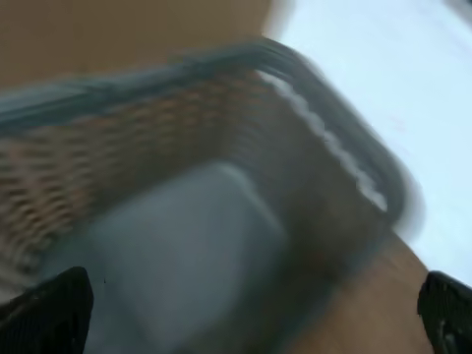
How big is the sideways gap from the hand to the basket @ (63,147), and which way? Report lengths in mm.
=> 222 millimetres to the left
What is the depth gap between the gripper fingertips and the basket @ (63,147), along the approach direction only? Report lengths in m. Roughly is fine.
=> 0.26 metres
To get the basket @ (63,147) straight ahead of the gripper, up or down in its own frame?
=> down
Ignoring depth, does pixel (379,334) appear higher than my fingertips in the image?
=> no
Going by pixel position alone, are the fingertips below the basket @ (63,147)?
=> yes
